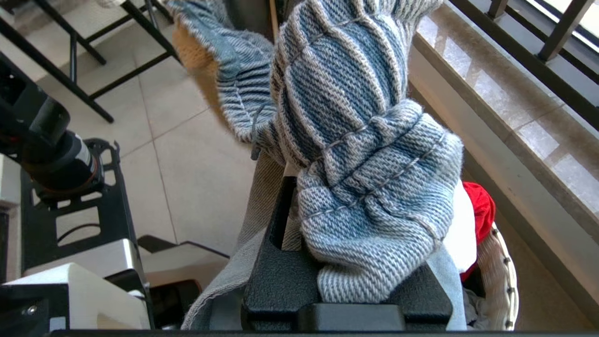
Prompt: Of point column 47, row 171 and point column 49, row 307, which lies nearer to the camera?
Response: point column 49, row 307

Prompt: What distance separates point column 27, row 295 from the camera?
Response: ~227 mm

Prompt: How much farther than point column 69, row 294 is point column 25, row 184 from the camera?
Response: ~302 mm

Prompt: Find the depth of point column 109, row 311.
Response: ~316 mm

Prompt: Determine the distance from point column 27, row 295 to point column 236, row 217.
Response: ~847 mm

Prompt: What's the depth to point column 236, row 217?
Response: ~1071 mm

